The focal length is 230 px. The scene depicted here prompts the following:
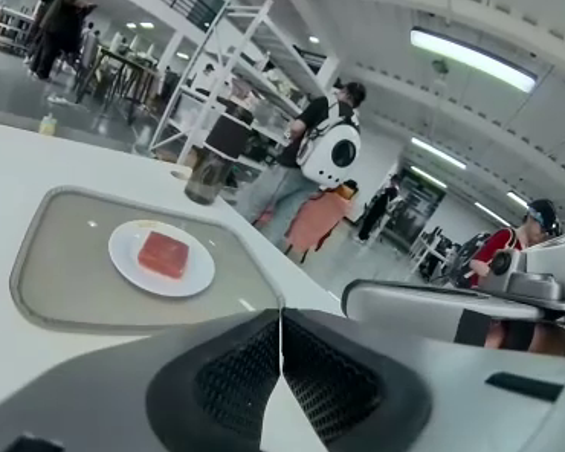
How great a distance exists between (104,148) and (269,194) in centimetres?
119.3

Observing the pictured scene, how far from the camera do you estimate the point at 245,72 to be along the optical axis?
1809 millimetres

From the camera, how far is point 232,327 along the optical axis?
0.090 m

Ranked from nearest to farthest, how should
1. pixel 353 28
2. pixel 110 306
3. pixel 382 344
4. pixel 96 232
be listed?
pixel 382 344 → pixel 110 306 → pixel 96 232 → pixel 353 28

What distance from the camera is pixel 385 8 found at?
66.27 inches

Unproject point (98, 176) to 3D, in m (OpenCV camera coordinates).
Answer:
(-0.365, -0.088, 0.378)

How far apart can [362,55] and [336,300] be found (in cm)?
382.3

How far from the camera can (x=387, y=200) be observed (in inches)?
162.17

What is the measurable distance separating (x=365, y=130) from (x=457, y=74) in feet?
8.104

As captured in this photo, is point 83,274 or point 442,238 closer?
point 83,274

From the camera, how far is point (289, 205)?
164.2cm

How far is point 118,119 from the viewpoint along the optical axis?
95.69 inches

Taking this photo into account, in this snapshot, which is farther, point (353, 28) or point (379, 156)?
point (379, 156)

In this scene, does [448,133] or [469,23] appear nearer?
[469,23]

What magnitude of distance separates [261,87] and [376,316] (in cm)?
245.2

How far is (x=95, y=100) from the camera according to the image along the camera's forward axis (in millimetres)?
2486

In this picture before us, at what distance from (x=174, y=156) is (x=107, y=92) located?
2279mm

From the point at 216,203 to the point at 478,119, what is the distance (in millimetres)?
3820

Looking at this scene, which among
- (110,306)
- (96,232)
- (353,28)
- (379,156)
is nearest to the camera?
(110,306)

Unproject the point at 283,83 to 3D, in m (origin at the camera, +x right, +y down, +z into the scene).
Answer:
(0.008, -1.404, 2.010)

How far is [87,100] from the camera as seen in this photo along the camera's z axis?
2293mm

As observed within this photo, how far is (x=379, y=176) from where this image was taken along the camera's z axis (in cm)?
449.4

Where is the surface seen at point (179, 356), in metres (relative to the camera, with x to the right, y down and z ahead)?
(-0.031, 0.040, 0.063)
